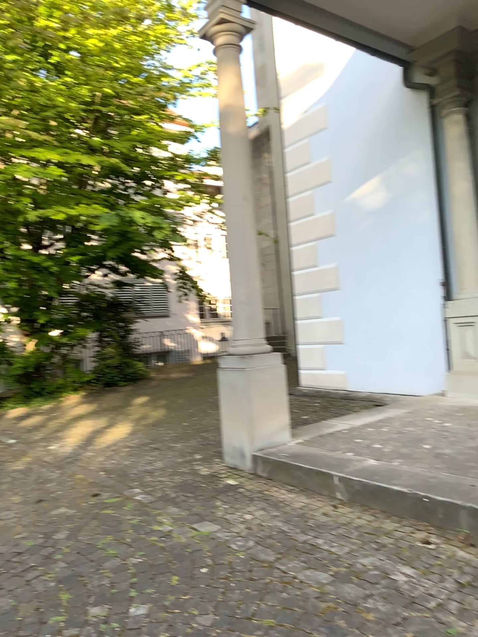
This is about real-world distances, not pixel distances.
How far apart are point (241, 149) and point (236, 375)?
1.89m

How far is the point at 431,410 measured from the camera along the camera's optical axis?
498 centimetres

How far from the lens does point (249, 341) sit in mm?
4398

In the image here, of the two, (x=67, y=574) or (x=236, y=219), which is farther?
(x=236, y=219)

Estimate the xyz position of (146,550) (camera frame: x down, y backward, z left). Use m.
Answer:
(1.30, -2.88, 0.50)

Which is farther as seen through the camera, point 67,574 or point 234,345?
point 234,345

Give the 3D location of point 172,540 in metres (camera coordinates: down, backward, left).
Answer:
(1.29, -2.98, 0.37)

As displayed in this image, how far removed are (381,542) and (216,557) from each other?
844mm

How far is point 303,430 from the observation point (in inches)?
186

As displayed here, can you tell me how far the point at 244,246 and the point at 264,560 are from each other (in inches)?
100

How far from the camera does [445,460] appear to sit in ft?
11.6

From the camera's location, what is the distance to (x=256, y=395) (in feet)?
14.0

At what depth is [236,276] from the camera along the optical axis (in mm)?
4469

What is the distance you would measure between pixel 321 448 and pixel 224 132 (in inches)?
107

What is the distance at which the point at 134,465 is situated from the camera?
15.1 ft

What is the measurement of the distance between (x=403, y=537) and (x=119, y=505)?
190 centimetres

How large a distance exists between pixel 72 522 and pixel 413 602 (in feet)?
7.17

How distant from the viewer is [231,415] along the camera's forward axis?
4.30 metres

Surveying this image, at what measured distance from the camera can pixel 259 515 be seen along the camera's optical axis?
10.6 feet

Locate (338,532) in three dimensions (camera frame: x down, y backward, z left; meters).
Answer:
(1.20, -2.88, -0.55)
